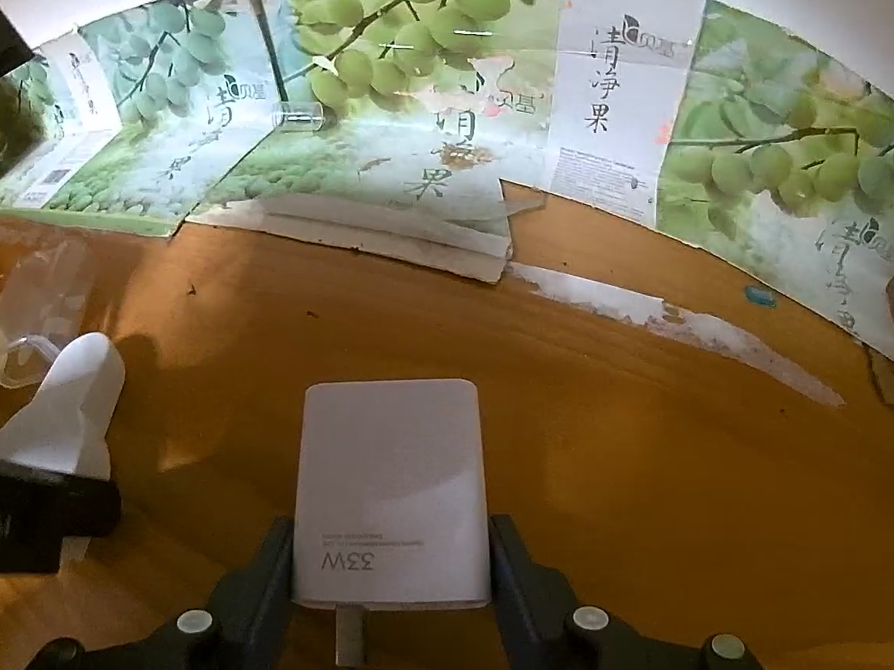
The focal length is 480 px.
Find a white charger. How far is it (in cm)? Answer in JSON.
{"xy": [393, 474], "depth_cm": 10.6}
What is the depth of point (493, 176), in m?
0.196
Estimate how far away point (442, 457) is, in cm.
10.8
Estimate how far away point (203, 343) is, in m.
0.165
